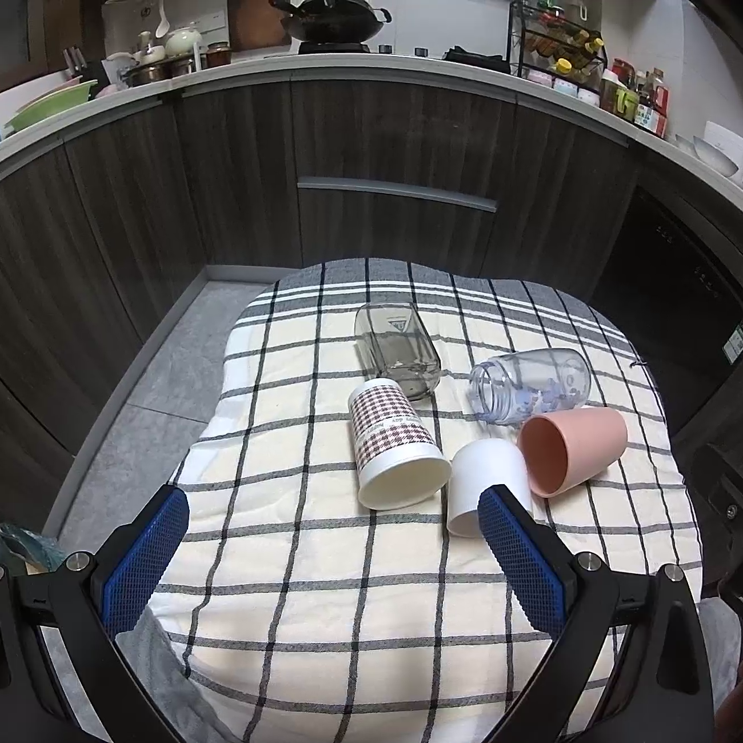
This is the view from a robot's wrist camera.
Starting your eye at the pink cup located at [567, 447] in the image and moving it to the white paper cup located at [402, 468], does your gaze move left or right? Left
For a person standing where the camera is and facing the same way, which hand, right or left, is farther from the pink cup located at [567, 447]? Left
